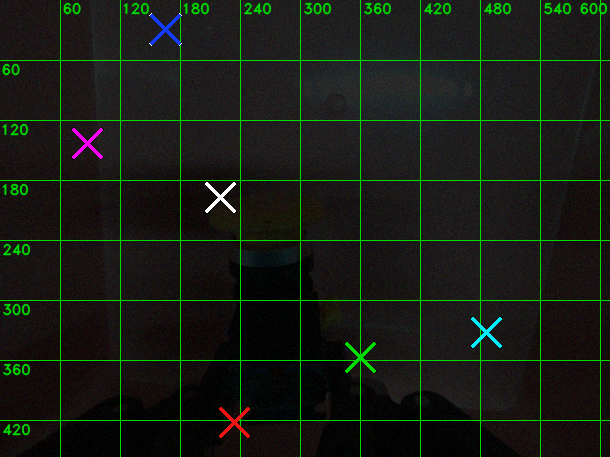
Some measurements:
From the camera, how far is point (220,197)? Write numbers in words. Seventeen centimetres
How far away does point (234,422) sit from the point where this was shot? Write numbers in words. Eighteen centimetres
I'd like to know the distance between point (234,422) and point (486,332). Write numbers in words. Thirteen centimetres
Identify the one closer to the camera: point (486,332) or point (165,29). Point (165,29)
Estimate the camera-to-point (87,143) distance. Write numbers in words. Seventeen centimetres
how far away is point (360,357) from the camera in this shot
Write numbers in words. Nineteen centimetres
